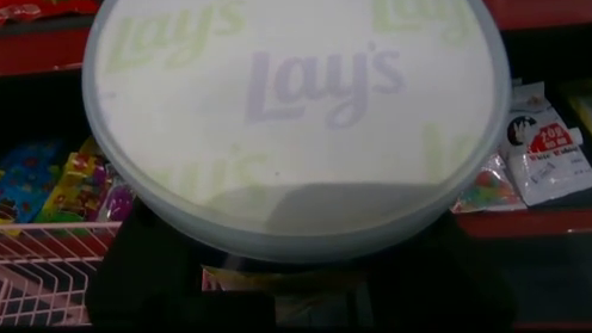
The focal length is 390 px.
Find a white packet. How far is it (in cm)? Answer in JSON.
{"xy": [550, 170], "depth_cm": 65.6}
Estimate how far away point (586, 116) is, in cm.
73.4
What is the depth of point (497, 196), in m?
0.647
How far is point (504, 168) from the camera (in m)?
0.675
